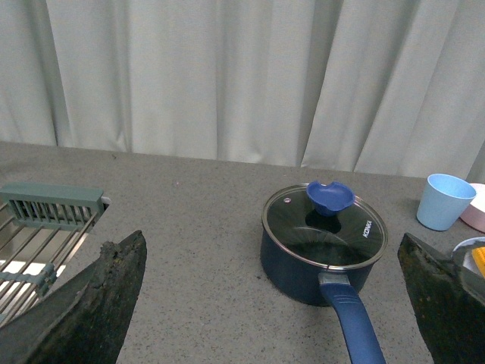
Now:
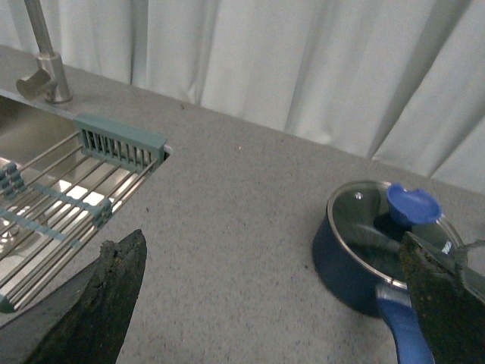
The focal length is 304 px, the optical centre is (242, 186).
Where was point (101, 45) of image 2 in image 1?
[18, 113]
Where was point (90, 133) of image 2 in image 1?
[20, 202]
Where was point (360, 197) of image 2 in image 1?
[289, 201]
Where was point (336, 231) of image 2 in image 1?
[273, 237]
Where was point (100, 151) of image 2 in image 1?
[35, 218]
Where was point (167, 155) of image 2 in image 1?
[106, 205]
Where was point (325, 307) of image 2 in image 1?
[283, 309]
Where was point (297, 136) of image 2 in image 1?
[230, 160]
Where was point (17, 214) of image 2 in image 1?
out of view
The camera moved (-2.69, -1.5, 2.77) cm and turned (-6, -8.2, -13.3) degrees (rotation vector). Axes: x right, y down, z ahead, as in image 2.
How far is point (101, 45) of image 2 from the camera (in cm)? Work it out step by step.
Match in image 1: (18, 113)
Lens distortion: small
With the camera's turn undone = (18, 113) rotated by (6, 8.2, 13.3) degrees = (96, 43)
Parallax in x = 96 - 101 = -5 px, too small to triangulate
Estimated depth ≈ 70.5 cm
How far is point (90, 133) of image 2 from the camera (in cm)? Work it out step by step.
Match in image 1: (20, 202)
Lens distortion: small
With the camera's turn undone = (20, 202) rotated by (6, 8.2, 13.3) degrees = (85, 128)
Parallax in x = 85 - 90 = -5 px, too small to triangulate
Estimated depth ≈ 62.3 cm
